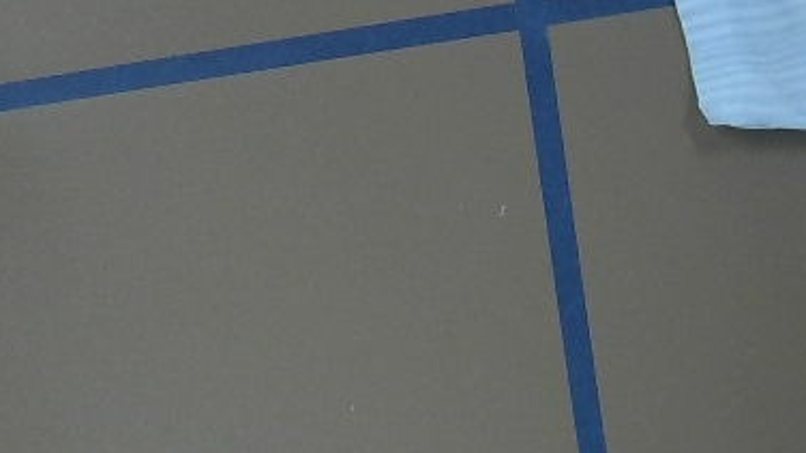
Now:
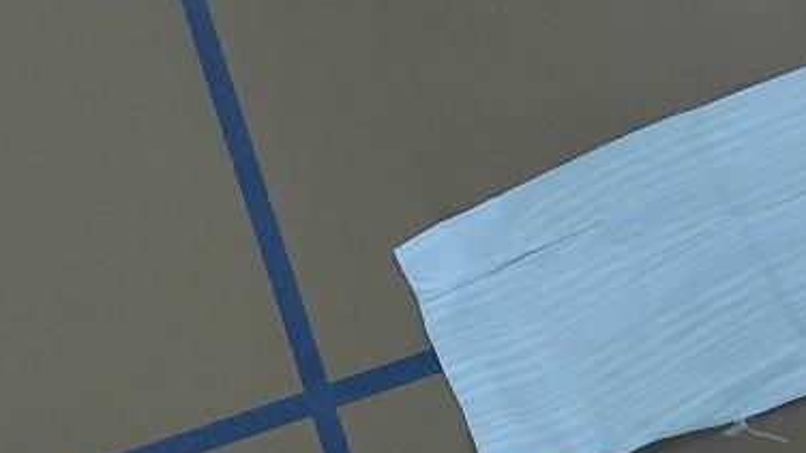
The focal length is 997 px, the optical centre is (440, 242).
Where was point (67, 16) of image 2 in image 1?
out of view
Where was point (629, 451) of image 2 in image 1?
out of view
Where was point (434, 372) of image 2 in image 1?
[663, 4]
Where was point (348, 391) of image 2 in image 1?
[562, 10]
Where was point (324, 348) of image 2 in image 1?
out of view
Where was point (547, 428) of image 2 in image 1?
[782, 86]
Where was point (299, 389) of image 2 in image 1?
out of view
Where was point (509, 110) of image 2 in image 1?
out of view
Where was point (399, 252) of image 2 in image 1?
out of view
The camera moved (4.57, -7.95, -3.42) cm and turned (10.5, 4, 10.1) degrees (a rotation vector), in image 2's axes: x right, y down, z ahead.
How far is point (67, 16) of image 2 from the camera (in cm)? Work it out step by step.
Same point in image 1: out of view, so can't triangulate
Estimated depth ≈ 41.3 cm
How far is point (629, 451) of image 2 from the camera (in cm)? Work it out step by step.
Same point in image 1: out of view, so can't triangulate
Estimated depth ≈ 38.6 cm
